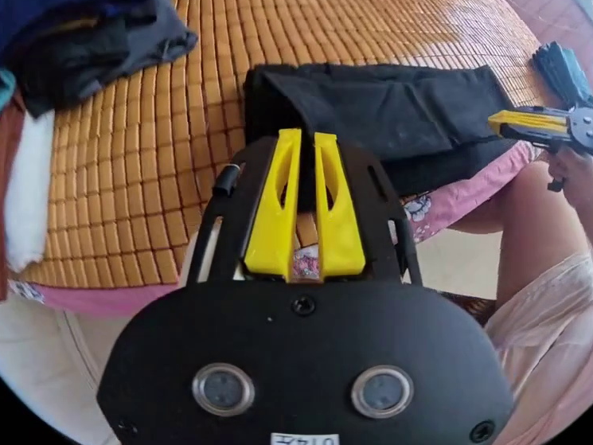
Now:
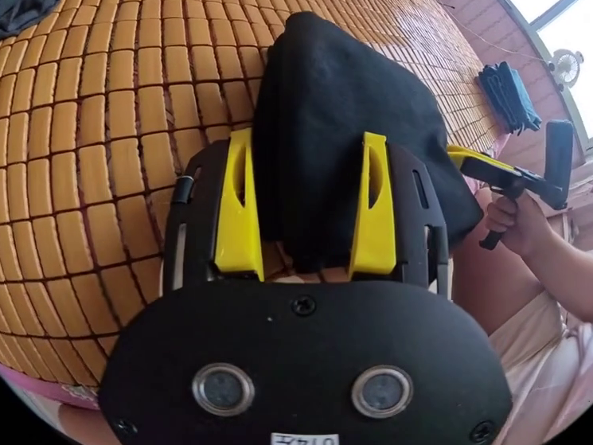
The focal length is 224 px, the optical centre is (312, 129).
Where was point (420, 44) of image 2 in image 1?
[469, 36]
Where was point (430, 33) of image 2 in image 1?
[480, 22]
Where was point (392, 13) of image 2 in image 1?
[442, 12]
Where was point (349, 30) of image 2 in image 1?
[403, 36]
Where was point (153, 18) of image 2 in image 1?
[271, 48]
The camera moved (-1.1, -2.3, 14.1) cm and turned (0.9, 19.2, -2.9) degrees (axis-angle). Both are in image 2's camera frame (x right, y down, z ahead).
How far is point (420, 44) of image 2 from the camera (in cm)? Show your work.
Match in image 1: (469, 36)
Lens distortion: too large to triangulate
Estimated depth ≈ 55.2 cm
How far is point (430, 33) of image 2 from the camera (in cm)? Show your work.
Match in image 1: (480, 22)
Lens distortion: too large to triangulate
Estimated depth ≈ 69.3 cm
